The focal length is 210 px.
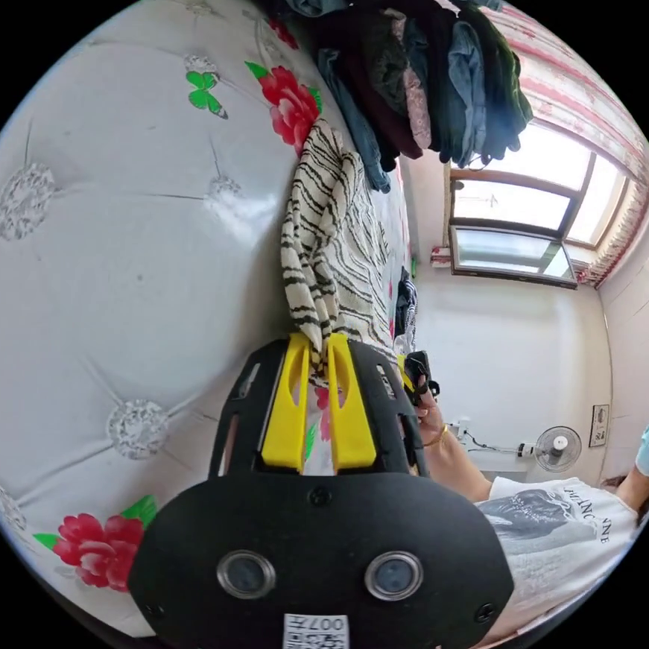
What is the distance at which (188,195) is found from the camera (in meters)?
0.085

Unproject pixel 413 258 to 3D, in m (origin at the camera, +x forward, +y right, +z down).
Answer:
(2.002, 0.912, -0.690)

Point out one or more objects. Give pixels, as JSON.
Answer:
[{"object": "white tufted mattress", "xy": [114, 231]}]

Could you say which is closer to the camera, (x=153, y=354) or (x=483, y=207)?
(x=153, y=354)

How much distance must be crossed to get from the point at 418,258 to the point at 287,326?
2.186 m

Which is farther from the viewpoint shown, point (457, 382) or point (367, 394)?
point (457, 382)

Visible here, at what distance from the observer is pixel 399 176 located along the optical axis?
1.045m

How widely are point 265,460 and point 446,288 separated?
2194mm

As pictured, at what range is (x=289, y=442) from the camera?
0.064 m

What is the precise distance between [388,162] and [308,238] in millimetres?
387

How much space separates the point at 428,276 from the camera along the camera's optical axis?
77.85 inches

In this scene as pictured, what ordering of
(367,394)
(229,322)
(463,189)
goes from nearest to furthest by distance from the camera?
1. (367,394)
2. (229,322)
3. (463,189)

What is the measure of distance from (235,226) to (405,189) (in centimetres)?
169.3

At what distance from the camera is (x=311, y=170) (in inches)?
7.08

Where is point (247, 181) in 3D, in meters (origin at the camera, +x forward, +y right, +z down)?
(0.121, -0.053, -0.099)

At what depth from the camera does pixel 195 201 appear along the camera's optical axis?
90mm

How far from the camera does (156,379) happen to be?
79 mm

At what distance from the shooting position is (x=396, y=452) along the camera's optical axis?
60mm
